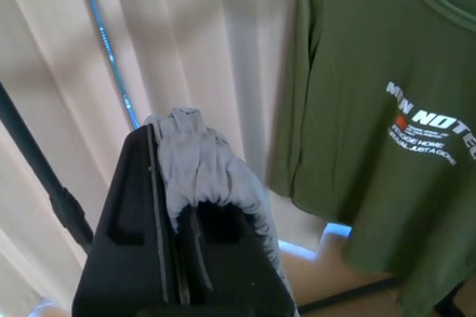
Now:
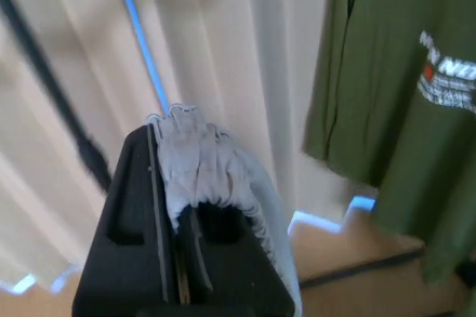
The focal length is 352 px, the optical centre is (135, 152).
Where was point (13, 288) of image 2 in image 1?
out of view
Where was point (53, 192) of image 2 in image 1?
[25, 227]
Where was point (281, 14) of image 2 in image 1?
[257, 52]
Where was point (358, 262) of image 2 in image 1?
[337, 291]
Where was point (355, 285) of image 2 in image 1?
[334, 315]
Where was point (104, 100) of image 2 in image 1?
[79, 134]
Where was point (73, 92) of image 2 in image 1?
[46, 127]
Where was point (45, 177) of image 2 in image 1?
[17, 213]
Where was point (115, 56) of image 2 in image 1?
[90, 91]
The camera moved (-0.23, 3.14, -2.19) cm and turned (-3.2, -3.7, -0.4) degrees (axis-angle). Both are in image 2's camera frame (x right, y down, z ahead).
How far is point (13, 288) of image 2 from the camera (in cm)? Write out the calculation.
Match in image 1: out of view, so can't triangulate
Depth by eye ≈ 130.4 cm
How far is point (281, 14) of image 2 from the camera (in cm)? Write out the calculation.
Match in image 1: (257, 52)
Lens distortion: small
With the camera's turn undone = (257, 52) rotated by (3.2, 3.7, 0.4) degrees = (286, 29)
Shift in y = 29 - 14 = 15 px
Pixels from centre = 29 - 152 = -123 px
Depth = (focal length × move down - pixels from centre × move ahead) / shift = (352 × 3.14 - (-123) × (-2.19)) / 15 = (1105.28 - 269.37) / 15 = 835.91 / 15 = 55.7 cm
